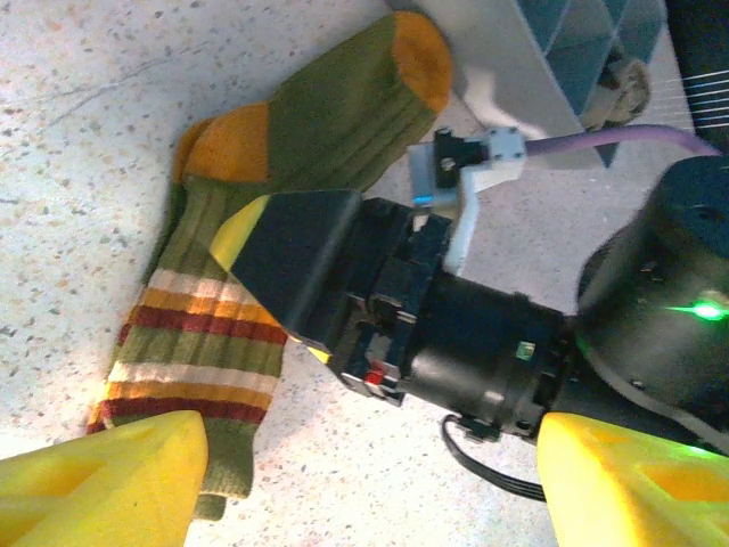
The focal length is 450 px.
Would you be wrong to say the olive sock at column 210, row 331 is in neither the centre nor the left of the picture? yes
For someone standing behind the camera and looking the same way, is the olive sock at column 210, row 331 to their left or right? left
